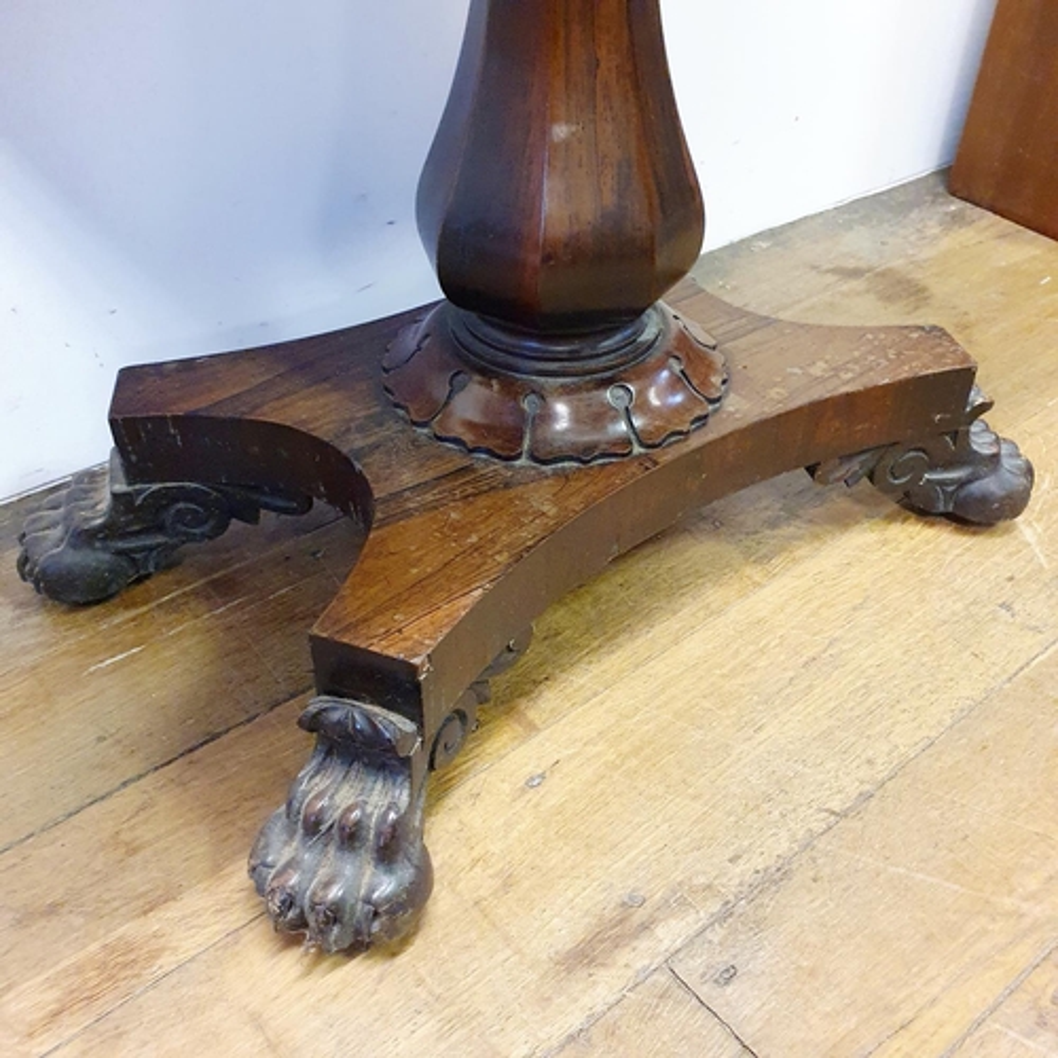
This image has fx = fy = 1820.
Set the gripper width for the carved scroll foot near column 360, row 822: how wide is it, in centimeters? No need to be exact. Leave out the unit.
Answer:
7
How far into the scene is the carved scroll foot near column 360, row 822, counting from the camera, in centimeters? No need to be exact. Leave out the unit.
Answer:
82
